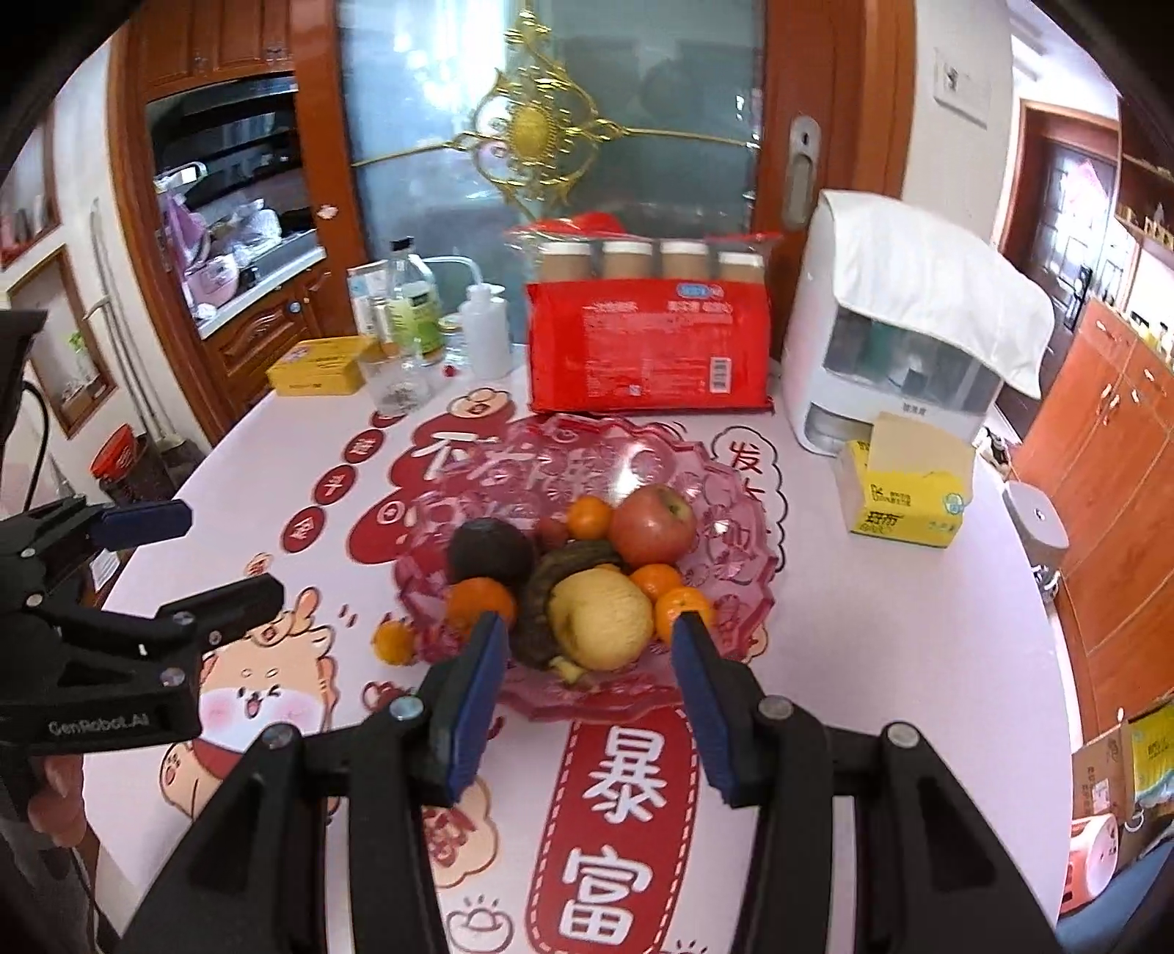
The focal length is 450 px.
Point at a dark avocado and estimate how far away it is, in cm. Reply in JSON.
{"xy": [491, 548], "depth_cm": 30.4}
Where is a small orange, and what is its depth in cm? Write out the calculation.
Position in the image: (666, 604)
Edge pixels: (655, 618), (711, 606)
Size in the image = √((711 - 655)² + (618 - 606)²) = 57 px
Physical size ≈ 3.7 cm
Distance = focal length × physical size / size in the image = 450 × 3.7 / 57 = 29.2 cm
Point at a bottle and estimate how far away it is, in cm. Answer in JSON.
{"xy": [483, 316], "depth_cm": 52.5}
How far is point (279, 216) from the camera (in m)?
1.406
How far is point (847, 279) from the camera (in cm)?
30.2
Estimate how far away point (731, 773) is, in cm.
6.7
